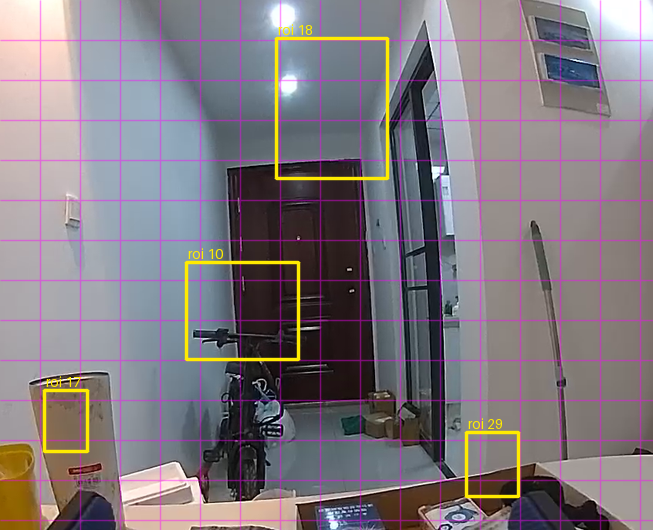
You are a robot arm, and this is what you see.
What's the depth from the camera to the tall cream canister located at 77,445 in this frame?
around 37 centimeters

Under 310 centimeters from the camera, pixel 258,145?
no

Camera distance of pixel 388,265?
around 361 centimeters

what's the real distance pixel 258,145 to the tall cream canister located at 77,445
around 414 centimeters

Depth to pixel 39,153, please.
around 108 centimeters

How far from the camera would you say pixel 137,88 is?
around 187 centimeters

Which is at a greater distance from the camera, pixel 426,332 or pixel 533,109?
pixel 426,332

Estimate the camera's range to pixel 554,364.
around 149 centimeters

